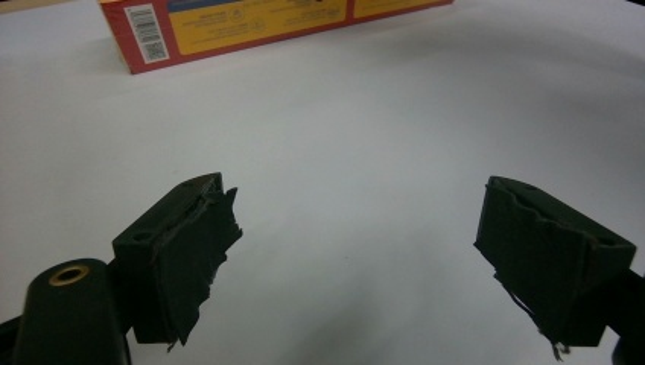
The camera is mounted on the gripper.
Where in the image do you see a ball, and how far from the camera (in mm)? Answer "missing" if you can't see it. missing
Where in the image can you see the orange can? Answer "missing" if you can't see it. missing
